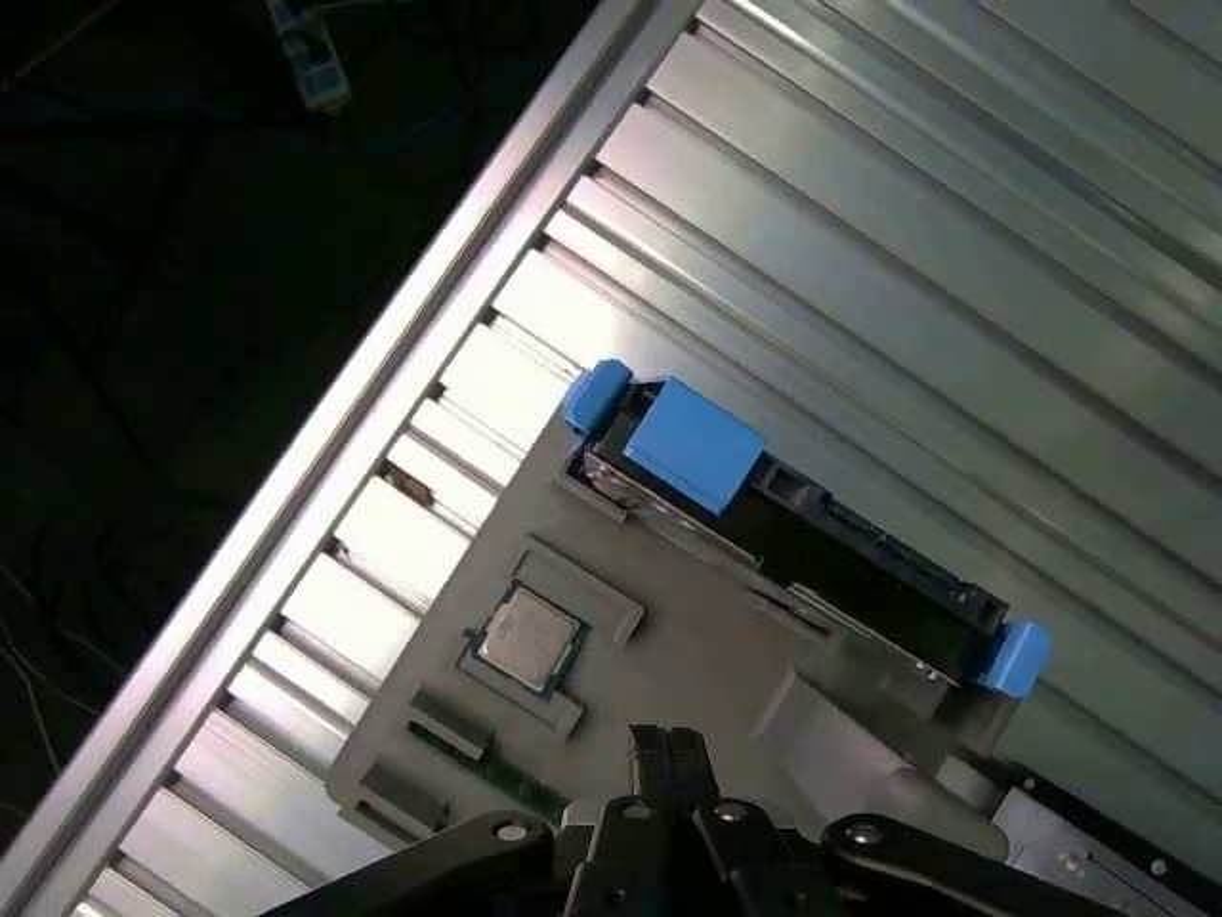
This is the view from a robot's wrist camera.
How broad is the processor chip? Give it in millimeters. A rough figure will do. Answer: 34 mm
